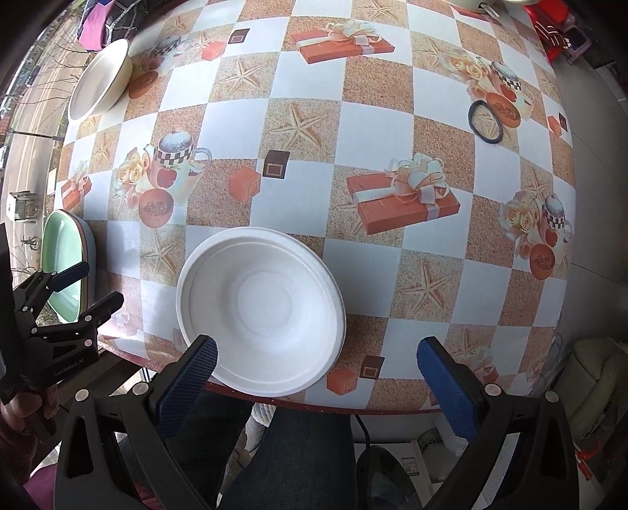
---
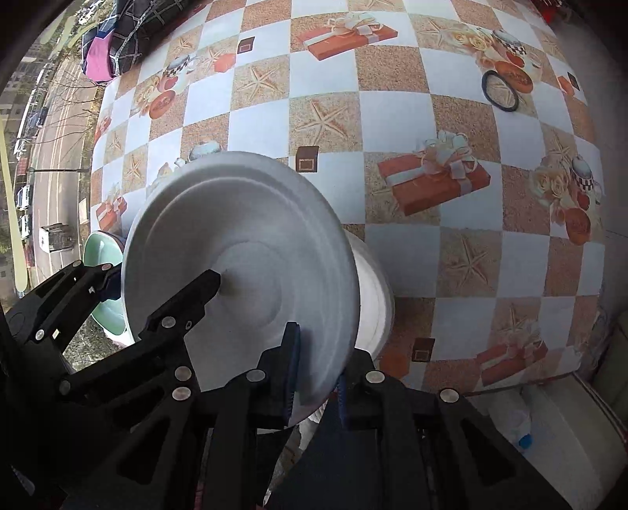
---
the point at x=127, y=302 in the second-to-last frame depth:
221 mm
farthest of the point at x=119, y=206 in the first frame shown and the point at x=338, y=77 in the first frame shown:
the point at x=119, y=206 in the first frame shown
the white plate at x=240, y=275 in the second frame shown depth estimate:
133 mm
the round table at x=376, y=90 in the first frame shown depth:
169 mm
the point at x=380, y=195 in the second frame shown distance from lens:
175 mm
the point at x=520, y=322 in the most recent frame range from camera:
164 mm
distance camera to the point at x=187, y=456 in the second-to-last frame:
227 mm
